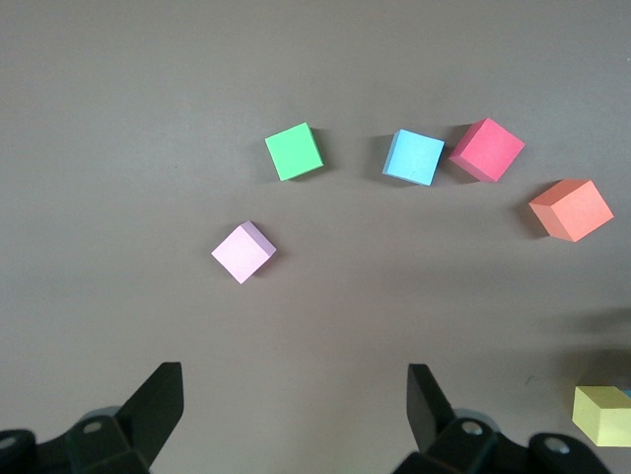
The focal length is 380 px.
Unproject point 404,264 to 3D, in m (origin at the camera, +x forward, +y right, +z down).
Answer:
(0.590, 0.133, 0.035)

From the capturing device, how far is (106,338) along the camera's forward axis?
2.086 feet

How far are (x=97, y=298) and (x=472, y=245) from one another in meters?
0.608

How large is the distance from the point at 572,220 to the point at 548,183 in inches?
3.08

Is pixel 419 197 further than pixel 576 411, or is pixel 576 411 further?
pixel 576 411

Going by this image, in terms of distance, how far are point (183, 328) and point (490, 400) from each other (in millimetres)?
516

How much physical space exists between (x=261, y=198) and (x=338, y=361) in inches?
11.39

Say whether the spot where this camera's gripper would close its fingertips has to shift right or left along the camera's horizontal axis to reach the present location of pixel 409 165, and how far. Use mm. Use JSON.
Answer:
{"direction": "right", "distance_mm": 132}

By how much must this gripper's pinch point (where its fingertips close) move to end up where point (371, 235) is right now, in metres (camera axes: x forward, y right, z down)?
(0.422, 0.091, -0.071)

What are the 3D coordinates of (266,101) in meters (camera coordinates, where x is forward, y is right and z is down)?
(0.561, -0.076, -0.206)

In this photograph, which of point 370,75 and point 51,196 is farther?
point 51,196

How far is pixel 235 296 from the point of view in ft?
2.013

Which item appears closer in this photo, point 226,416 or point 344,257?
point 344,257

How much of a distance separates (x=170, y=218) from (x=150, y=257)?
72 mm

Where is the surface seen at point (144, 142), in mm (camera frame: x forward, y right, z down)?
(580, -266, -150)

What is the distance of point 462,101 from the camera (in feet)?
1.796

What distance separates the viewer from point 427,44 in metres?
0.537

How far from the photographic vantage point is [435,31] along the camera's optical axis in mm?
534

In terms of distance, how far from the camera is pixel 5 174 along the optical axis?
59.8 centimetres

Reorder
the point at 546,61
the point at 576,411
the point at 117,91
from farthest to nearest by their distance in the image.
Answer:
the point at 576,411, the point at 117,91, the point at 546,61

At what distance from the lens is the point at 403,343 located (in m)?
0.611

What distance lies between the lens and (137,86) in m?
0.566

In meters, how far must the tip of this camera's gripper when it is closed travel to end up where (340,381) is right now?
0.495

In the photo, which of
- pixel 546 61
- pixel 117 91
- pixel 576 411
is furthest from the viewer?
pixel 576 411

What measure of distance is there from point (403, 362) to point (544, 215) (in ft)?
1.008

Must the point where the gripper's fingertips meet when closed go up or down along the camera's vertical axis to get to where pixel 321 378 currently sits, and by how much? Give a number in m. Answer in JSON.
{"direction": "down", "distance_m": 0.164}

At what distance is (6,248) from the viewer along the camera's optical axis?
0.618 meters
